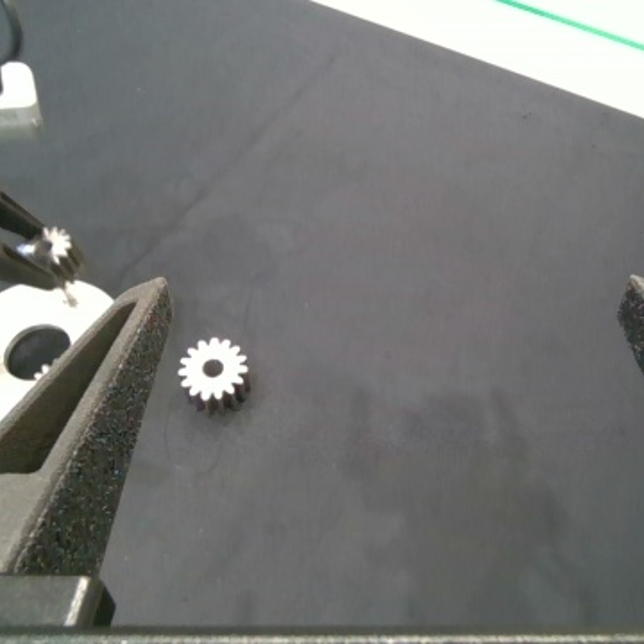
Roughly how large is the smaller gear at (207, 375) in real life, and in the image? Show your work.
True size: about 4.8 cm
Edge pixels: (182, 380), (247, 369)
Apparent size = sqrt((247 - 182)^2 + (380 - 369)^2) = 66 px
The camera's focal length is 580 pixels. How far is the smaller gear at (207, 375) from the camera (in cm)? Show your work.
Distance = focal length * true size / apparent size = 580 * 4.8 / 66 = 42.2 cm
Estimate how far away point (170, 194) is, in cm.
55.9
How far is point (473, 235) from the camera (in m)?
0.552
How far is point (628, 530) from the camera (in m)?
0.418
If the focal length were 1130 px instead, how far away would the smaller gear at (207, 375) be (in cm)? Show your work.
Distance = focal length * true size / apparent size = 1130 * 4.8 / 66 = 82.2 cm
